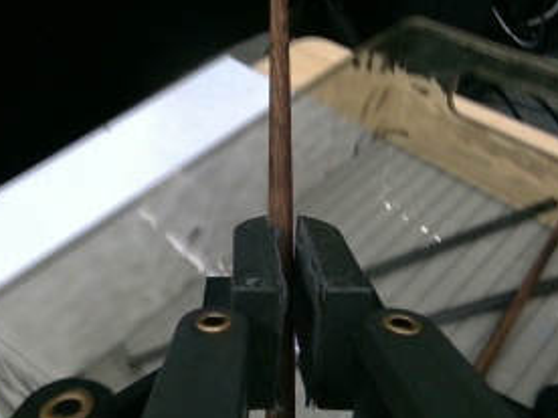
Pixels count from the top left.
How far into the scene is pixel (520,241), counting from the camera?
24.0 cm
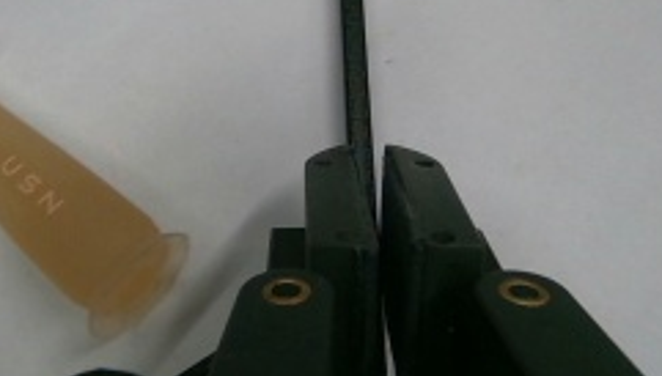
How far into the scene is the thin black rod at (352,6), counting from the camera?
13.7 cm
